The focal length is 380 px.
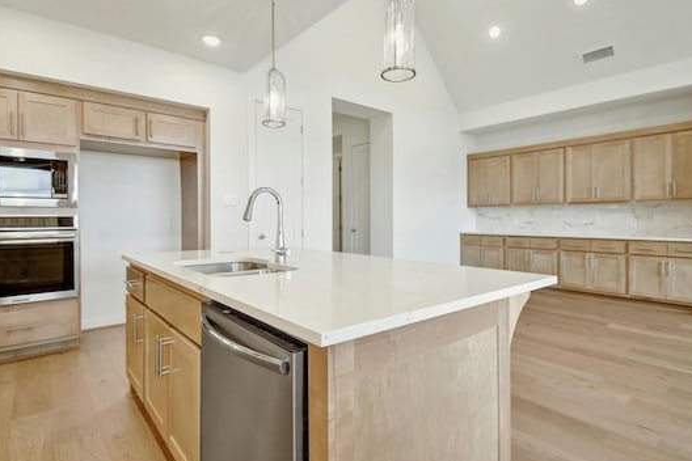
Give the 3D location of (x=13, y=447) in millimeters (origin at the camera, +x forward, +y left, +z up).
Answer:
(1868, 1570, -1022)

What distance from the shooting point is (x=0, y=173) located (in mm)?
2774

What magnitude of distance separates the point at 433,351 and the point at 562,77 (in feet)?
17.2

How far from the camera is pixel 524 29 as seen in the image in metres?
4.66

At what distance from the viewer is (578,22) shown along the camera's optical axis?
4286 millimetres

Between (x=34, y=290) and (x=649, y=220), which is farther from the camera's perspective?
(x=649, y=220)

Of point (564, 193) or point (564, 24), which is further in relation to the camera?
point (564, 193)

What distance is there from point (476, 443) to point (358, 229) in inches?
200

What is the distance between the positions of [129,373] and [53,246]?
1411 millimetres

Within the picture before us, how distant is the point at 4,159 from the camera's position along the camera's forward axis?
109 inches

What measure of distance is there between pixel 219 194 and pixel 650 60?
16.6ft

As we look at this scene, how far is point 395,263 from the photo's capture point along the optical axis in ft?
5.98

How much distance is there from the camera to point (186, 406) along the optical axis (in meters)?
1.43

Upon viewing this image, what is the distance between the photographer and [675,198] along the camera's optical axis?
14.2 ft

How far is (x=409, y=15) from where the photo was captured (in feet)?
5.24

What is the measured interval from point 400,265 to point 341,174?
16.3ft

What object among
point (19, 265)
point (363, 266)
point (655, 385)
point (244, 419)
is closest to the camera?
point (244, 419)

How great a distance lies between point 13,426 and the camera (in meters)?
2.05

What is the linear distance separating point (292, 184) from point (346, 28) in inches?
85.7

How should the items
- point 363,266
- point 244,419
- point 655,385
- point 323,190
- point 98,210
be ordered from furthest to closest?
point 323,190
point 98,210
point 655,385
point 363,266
point 244,419

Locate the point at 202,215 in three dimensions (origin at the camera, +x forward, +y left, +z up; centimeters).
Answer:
(372, 140, 15)

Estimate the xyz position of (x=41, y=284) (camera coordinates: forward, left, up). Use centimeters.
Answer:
(299, 235, -41)

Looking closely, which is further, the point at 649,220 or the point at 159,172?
the point at 649,220
